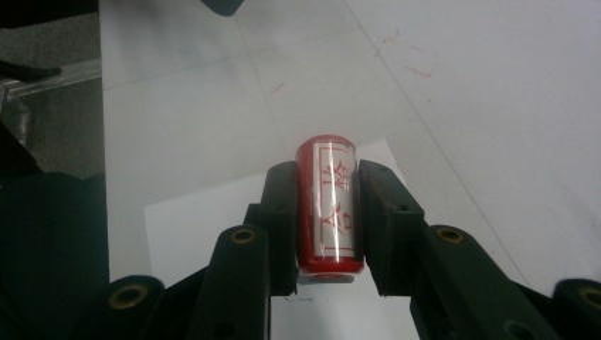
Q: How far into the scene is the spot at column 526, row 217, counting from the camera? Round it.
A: 17 centimetres, roughly.
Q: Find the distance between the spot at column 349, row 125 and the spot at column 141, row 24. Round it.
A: The distance is about 19 centimetres.
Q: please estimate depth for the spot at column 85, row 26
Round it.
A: Looks like 114 centimetres.
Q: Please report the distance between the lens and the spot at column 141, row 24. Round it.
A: Depth: 25 centimetres.
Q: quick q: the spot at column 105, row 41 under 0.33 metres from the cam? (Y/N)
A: Y
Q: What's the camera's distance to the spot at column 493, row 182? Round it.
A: Close to 18 centimetres.
